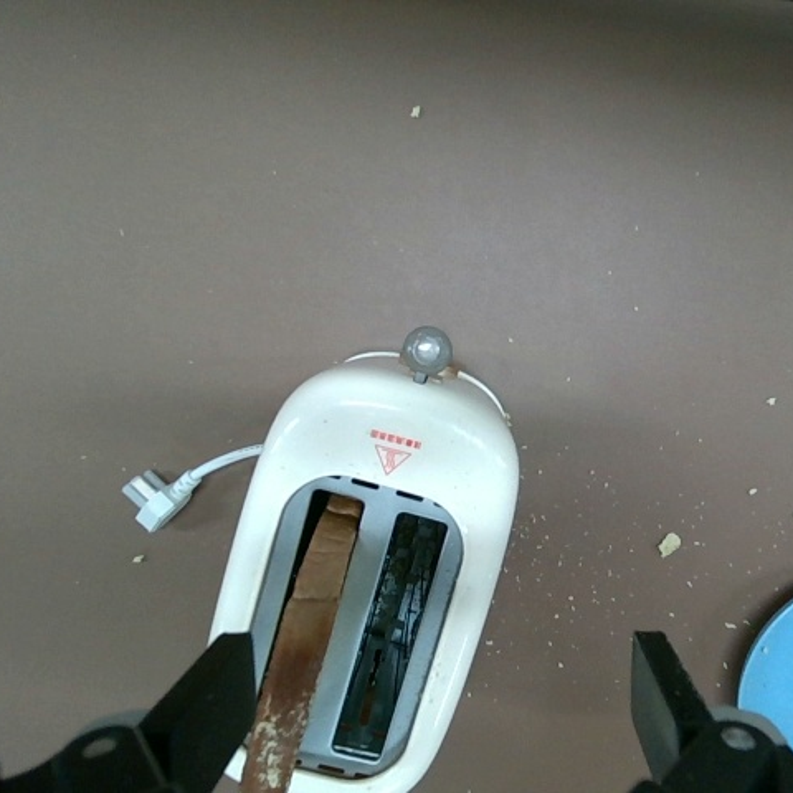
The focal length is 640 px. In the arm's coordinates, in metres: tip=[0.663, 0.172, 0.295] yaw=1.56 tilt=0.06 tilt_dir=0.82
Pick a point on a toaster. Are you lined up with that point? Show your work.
Toaster: pixel (450, 448)
Where the gripper would land: (450, 498)
Gap right in the image ≈ 0.001 m
Gap up in the image ≈ 0.024 m
Image right, in the arm's axes = (cos(yaw), sin(yaw)) = (cos(1.56), sin(1.56)) = (0.011, 1.000)
Image up, in the arm's axes = (-sin(yaw), cos(yaw)) = (-1.000, 0.011)
Move = gap right · image right + gap up · image up = 0.001 · (0.011, 1.000) + 0.024 · (-1.000, 0.011) = (-0.024, 0.001) m
New position = tip + move = (0.663, 0.172) + (-0.024, 0.001) = (0.639, 0.173) m
Length of the move = √((-0.024)² + 0.001²) = 0.024 m
Lined up (within 0.02 m)? 0.024 ≥ 0.02, so no
